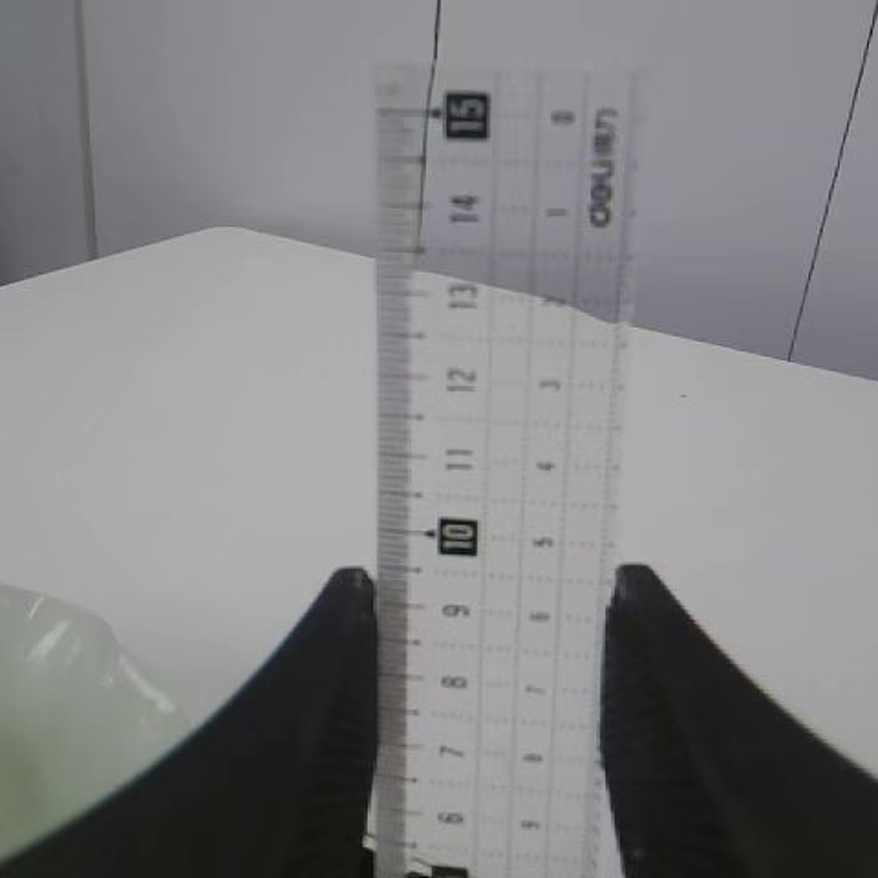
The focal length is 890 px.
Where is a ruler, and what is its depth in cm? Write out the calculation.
Location: (503, 458)
Edges: (380, 466), (618, 466)
Apparent span = 618 − 380 = 238 px
Physical span ≈ 2.9 cm
Depth = focal length × physical span / apparent span = 890 × 2.9 / 238 = 10.8 cm
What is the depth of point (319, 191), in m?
1.011
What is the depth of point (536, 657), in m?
0.115
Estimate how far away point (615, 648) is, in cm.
10.4
